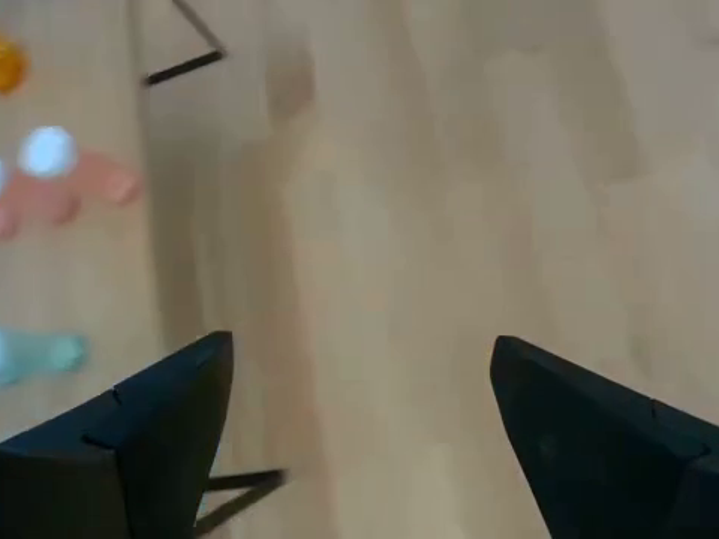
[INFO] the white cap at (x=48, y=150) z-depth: 24.5 centimeters
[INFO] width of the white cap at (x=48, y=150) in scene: 3.1 centimeters
